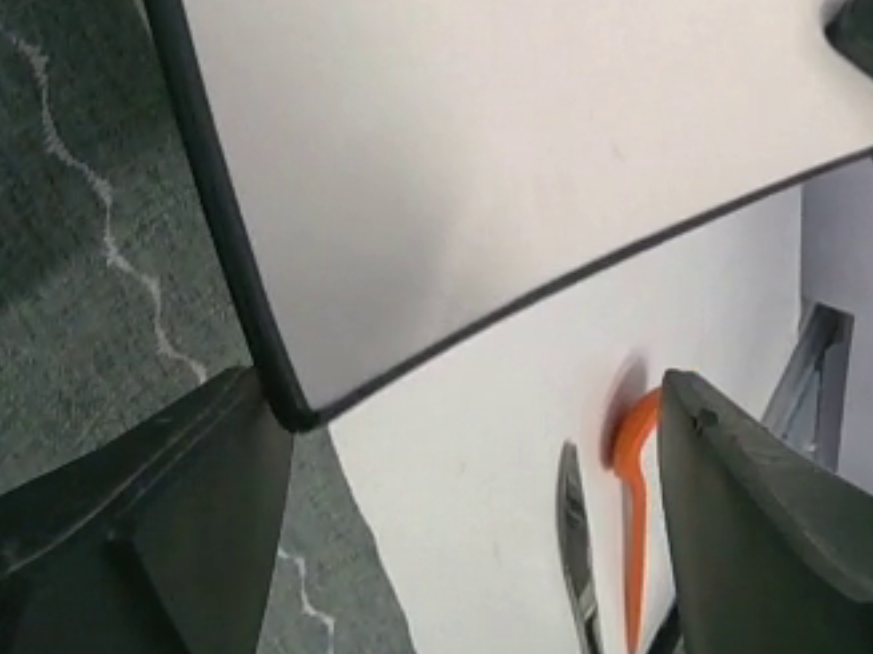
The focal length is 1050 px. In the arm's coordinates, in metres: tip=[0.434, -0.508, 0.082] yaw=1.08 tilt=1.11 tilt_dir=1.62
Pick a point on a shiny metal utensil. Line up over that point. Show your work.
Shiny metal utensil: at (572, 500)
Where the gripper would land: (168, 289)
Error right in the picture ≈ 0.169 m
Error up in the picture ≈ -0.150 m
Picture right, in the arm's axes = (cos(yaw), sin(yaw)) = (cos(1.08), sin(1.08)) = (0.471, 0.882)
Picture up, in the arm's axes = (-sin(yaw), cos(yaw)) = (-0.882, 0.471)
Move = error right * picture right + error up * picture up = 0.169 * (0.471, 0.882) + (-0.150) * (-0.882, 0.471) = (0.212, 0.078) m
Target = tip + move = (0.434, -0.508) + (0.212, 0.078) = (0.646, -0.430) m
Length of the move = sqrt(0.212^2 + 0.078^2) = 0.226 m
Lined up to begin with (within 0.02 m)? 0.226 >= 0.02, so no
